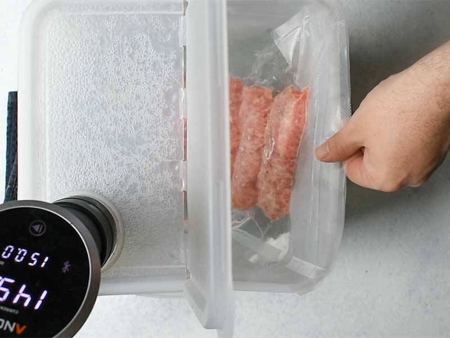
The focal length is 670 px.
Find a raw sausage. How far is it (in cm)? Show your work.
Pixel: (280, 152)
Edges: (270, 219), (292, 86)
Span in the image = sqrt((292 - 270)**2 + (219 - 86)**2) = 135 px
True span ~ 12.6 cm
Depth = focal length * true span / span in the image = 670 * 12.6 / 135 = 62.5 cm
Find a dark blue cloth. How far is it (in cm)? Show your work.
Pixel: (11, 149)
Edges: (11, 200), (12, 92)
Span in the image = sqrt((12 - 11)**2 + (200 - 92)**2) = 108 px
True span ~ 10.9 cm
Depth = focal length * true span / span in the image = 670 * 10.9 / 108 = 67.6 cm
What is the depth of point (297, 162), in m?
0.632
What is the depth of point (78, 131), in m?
0.579
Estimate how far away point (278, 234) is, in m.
0.652
